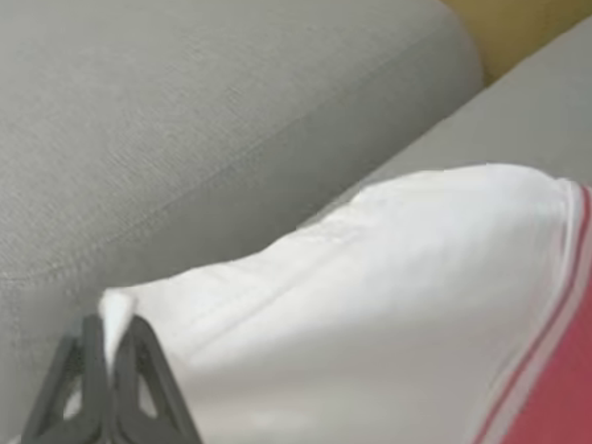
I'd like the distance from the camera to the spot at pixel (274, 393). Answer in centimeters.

About 14.2 centimeters from the camera.

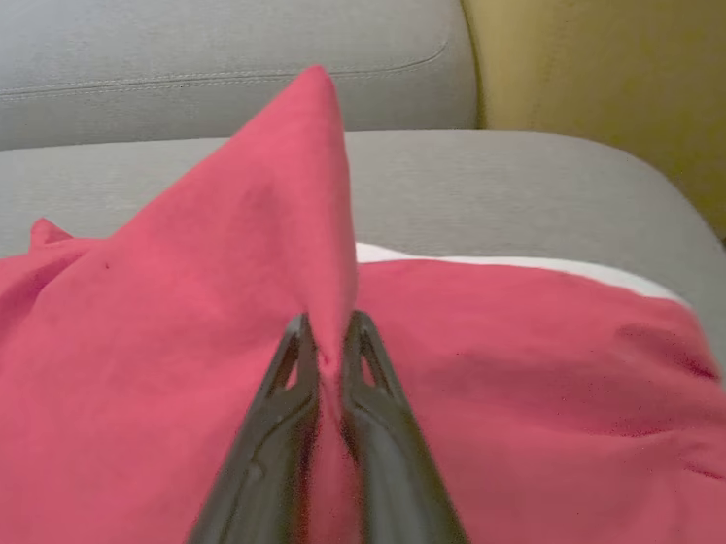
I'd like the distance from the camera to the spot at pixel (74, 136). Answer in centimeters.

About 43.7 centimeters from the camera.

